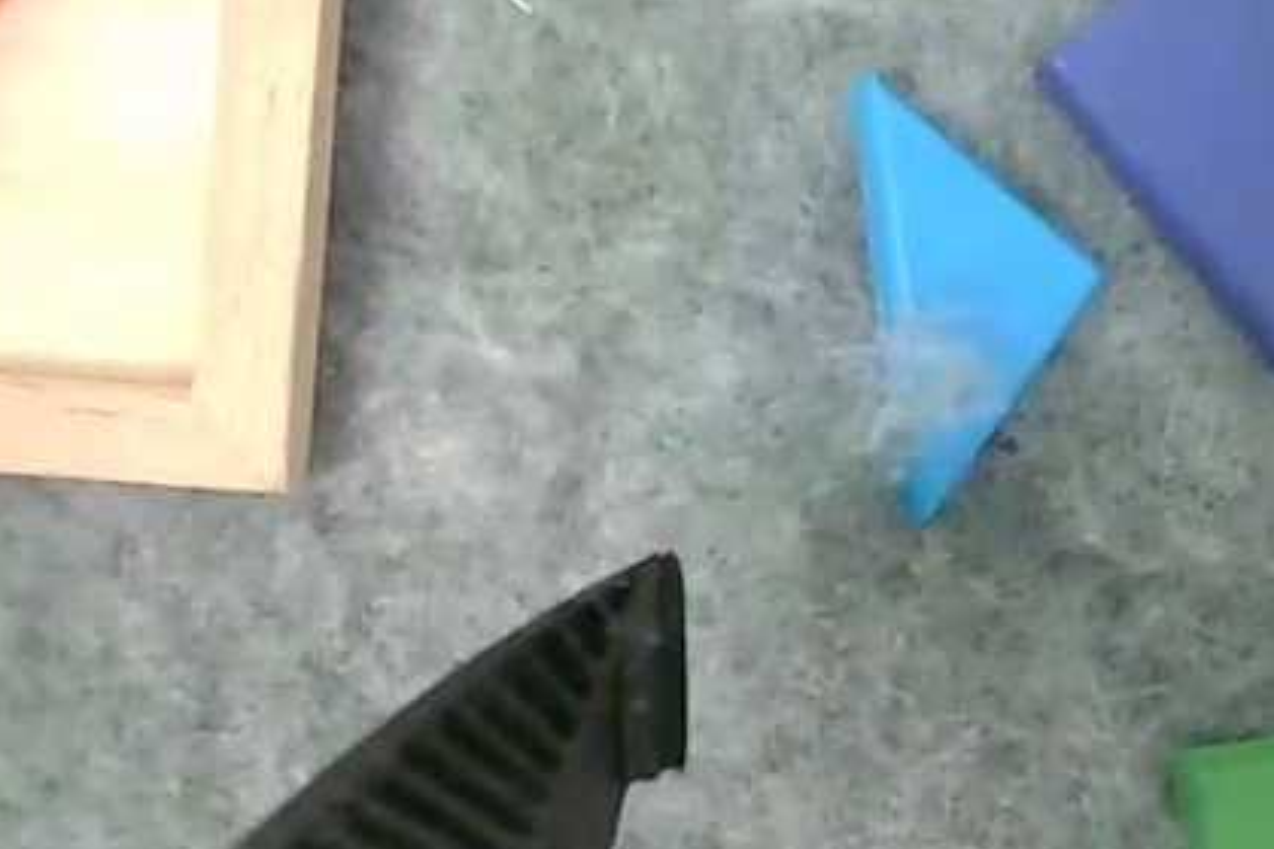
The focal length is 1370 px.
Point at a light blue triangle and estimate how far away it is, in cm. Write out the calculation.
Location: (977, 275)
Endpoints: (878, 303), (1098, 274)
Span in pixels = sqrt((1098 - 878)**2 + (303 - 274)**2) = 222 px
Physical span ~ 2.4 cm
Distance = focal length * physical span / span in pixels = 1370 * 2.4 / 222 = 14.8 cm
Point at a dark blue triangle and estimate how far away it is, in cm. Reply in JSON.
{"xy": [1208, 80], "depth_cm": 14.8}
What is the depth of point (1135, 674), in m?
0.159
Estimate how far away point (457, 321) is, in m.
0.151
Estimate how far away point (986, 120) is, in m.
0.154
